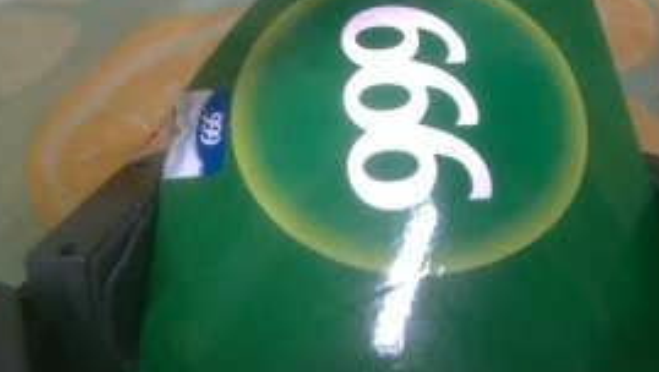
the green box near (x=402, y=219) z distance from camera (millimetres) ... 77
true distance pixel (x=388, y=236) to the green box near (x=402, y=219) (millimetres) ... 3
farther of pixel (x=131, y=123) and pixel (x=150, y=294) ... pixel (x=131, y=123)
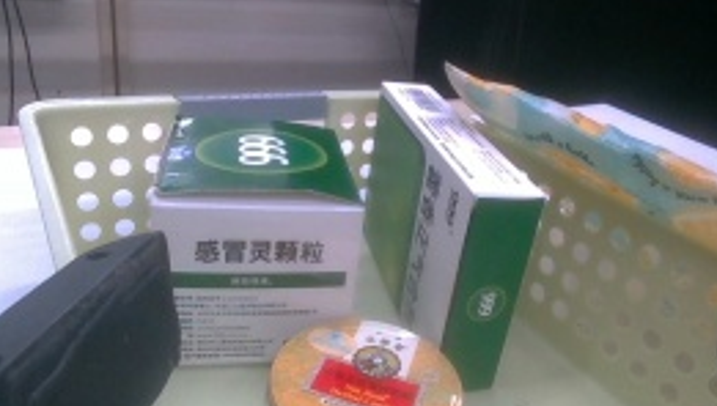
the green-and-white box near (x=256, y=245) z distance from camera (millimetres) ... 222
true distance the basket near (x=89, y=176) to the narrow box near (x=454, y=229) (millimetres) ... 169
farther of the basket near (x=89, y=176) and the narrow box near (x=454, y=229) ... basket
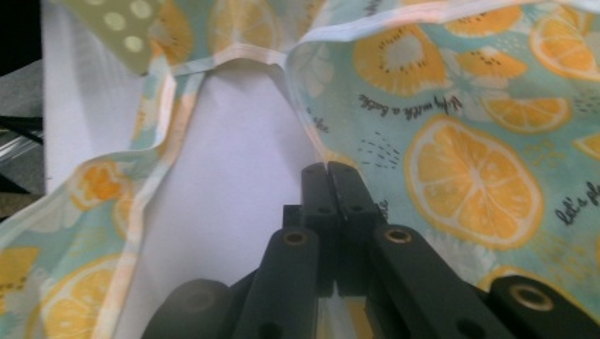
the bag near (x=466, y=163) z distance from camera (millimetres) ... 104
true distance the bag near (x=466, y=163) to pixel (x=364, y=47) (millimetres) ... 71
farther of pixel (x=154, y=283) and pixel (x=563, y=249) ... pixel (x=154, y=283)
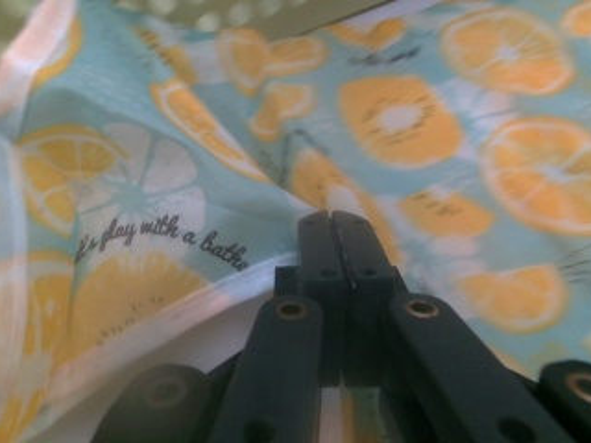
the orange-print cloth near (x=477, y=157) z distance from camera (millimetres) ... 137
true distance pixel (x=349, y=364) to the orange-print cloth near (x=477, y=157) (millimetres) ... 92
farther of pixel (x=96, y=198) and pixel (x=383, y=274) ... pixel (x=96, y=198)
